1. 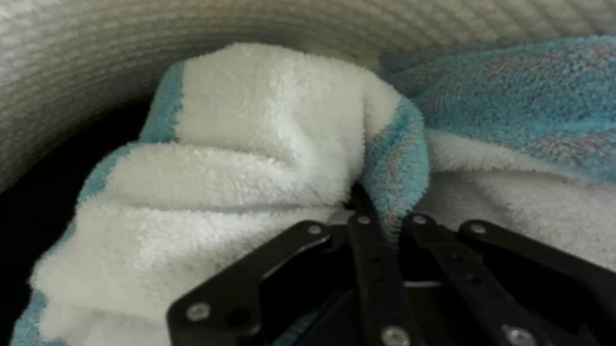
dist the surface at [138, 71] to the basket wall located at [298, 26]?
Approximately 9.1 cm.
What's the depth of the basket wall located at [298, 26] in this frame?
It's roughly 17.2 cm from the lens.
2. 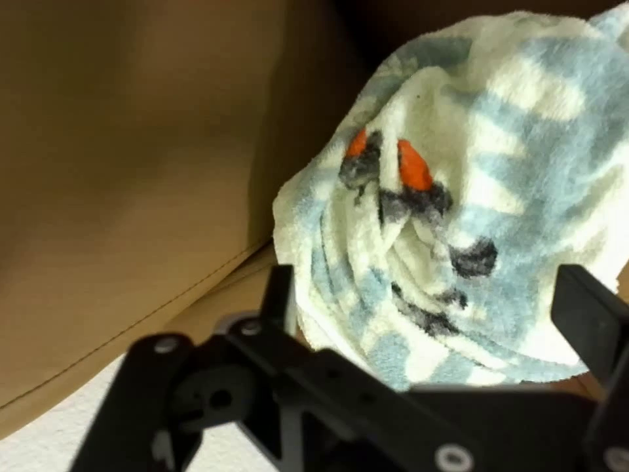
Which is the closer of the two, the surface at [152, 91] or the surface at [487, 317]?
The surface at [487, 317], it seems.
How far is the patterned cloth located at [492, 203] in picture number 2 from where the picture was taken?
The camera is 22.0 cm from the patterned cloth located at [492, 203] in picture number 2.
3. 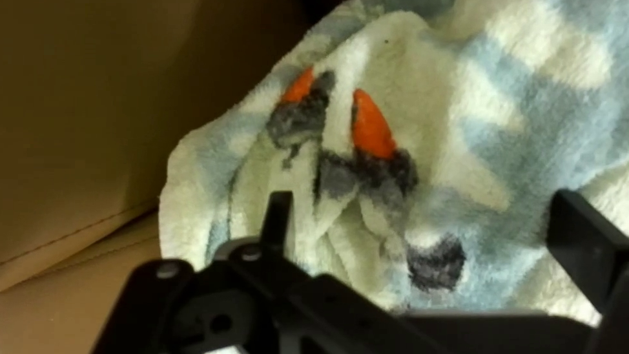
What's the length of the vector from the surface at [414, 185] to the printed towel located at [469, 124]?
Looks like 2.7 cm.
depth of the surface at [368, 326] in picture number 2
The surface at [368, 326] in picture number 2 sits about 25.7 cm away.
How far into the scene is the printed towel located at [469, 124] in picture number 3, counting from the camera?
The camera is 15.2 cm from the printed towel located at [469, 124] in picture number 3.
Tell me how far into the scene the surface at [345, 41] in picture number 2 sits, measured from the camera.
The depth is 46.0 cm.
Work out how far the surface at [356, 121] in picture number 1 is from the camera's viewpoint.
The depth is 14.1 cm.
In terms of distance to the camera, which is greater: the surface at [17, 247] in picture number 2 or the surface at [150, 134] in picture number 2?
Farther: the surface at [150, 134] in picture number 2
